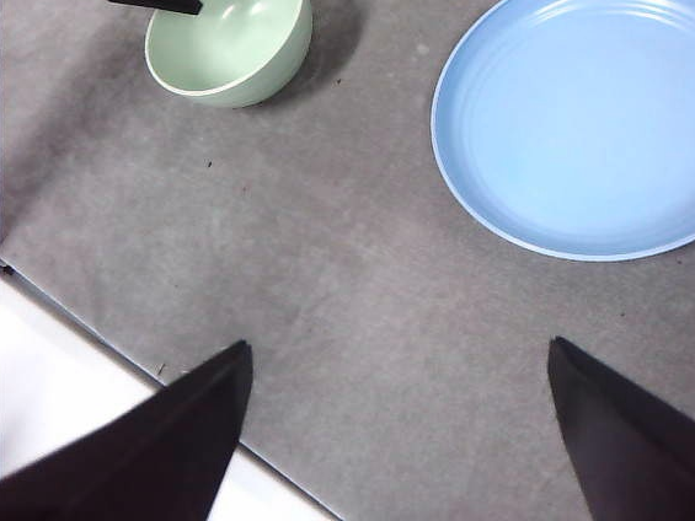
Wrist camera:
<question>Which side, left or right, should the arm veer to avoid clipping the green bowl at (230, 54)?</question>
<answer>Right</answer>
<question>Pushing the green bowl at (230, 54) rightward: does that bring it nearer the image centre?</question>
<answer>Yes</answer>
